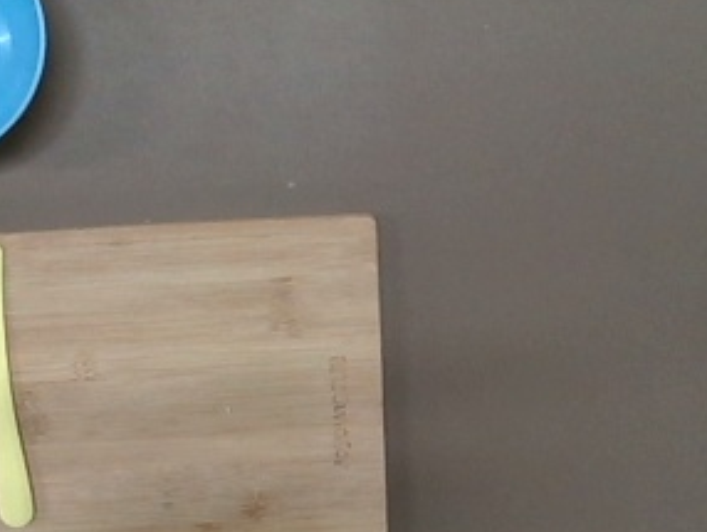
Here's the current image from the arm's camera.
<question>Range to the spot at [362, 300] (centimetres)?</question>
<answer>57.5 centimetres</answer>
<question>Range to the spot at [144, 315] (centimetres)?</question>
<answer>56.0 centimetres</answer>
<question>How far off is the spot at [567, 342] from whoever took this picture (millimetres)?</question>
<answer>605 millimetres</answer>
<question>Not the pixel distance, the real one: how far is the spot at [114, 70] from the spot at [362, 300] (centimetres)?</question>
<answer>20.0 centimetres</answer>
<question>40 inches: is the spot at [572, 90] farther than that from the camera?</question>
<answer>No</answer>
